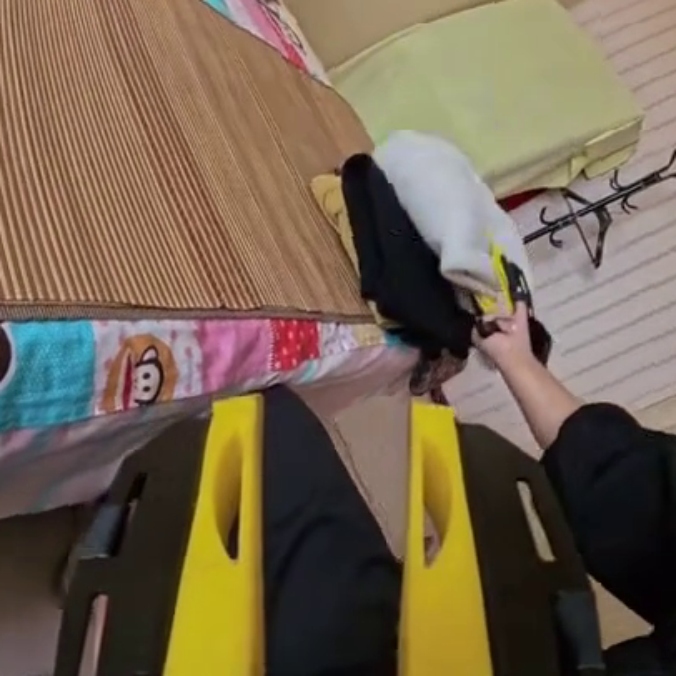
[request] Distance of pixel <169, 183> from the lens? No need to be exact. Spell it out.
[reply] four hundred eighty-six millimetres
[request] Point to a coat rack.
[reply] <601, 207>
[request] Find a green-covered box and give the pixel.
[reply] <487, 80>
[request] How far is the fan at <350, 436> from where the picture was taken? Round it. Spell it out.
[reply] not found
